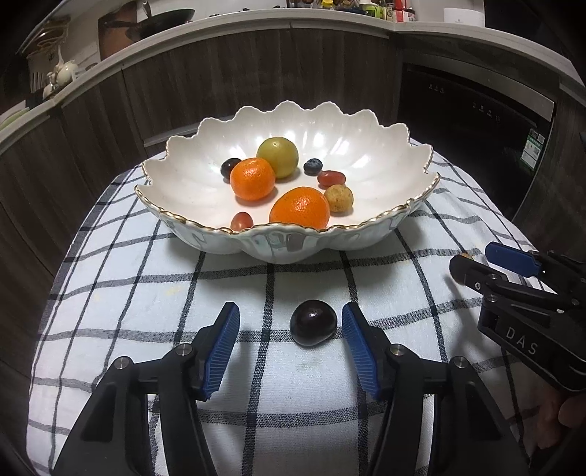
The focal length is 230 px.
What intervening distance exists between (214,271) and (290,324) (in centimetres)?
8.0

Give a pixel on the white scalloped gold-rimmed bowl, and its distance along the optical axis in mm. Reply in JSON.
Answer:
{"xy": [366, 153], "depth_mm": 245}

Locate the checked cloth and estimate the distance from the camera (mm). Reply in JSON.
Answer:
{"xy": [120, 293], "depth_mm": 155}

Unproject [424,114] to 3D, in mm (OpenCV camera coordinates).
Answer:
(440, -442, 541)

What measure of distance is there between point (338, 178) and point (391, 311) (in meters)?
0.140

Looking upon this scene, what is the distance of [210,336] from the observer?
85 mm

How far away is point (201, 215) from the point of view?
20.1 centimetres

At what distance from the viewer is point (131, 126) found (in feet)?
1.903

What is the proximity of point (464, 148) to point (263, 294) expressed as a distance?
645 millimetres

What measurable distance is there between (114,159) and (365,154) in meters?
0.927

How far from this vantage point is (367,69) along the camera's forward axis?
57.7 centimetres

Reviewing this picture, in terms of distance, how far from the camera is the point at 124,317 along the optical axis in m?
0.140

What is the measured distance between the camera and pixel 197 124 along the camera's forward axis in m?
0.659

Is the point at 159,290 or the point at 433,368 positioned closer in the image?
the point at 433,368

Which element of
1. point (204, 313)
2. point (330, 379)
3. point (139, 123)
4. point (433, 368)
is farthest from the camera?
point (139, 123)

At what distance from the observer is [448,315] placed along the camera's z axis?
0.129m

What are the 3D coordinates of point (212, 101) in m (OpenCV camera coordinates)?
(-0.262, -0.498, 0.609)

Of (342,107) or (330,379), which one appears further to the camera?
(342,107)

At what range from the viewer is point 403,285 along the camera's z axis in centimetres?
15.2
